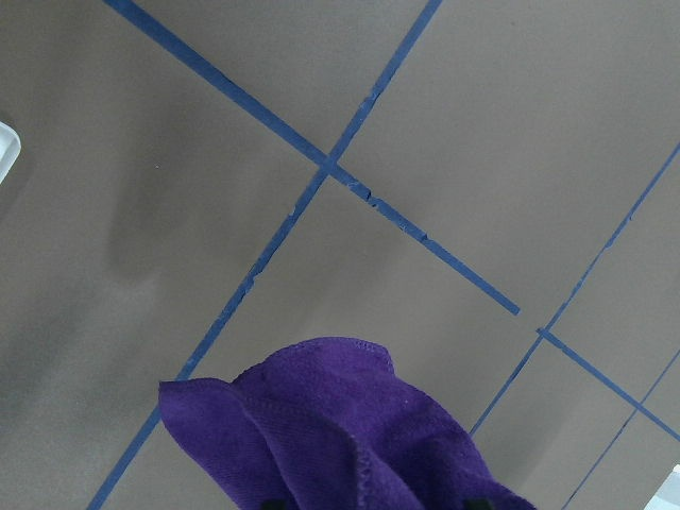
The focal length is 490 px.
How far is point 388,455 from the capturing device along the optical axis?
0.669 ft

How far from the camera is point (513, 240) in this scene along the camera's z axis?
1.699 ft

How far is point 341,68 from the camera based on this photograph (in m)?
0.35

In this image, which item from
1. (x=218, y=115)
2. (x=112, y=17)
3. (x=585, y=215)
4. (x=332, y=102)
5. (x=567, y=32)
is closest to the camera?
(x=112, y=17)

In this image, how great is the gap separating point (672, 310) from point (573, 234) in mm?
343

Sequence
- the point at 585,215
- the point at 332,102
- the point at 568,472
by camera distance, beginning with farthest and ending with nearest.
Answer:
the point at 568,472 → the point at 585,215 → the point at 332,102

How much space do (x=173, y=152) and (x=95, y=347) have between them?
0.15 m

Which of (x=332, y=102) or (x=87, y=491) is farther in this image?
(x=87, y=491)

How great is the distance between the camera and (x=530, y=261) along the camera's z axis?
54.6 cm

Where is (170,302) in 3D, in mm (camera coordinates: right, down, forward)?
(-122, 33, 356)

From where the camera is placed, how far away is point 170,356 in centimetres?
37.3

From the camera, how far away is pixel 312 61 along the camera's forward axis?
0.34 meters

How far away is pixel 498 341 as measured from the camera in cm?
57.5

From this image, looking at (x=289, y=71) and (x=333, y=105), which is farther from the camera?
(x=333, y=105)

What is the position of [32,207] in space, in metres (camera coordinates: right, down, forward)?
(-0.181, -0.029, 0.290)

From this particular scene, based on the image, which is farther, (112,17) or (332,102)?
(332,102)

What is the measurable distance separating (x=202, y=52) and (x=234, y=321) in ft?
0.64

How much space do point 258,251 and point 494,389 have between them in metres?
0.38

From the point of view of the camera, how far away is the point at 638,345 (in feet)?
2.49

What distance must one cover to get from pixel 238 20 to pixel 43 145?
5.40 inches

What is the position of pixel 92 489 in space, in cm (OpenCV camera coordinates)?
(-19.3, 18.1, 38.3)

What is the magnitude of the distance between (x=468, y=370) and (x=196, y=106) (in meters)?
0.42

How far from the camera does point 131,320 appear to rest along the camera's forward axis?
1.138ft
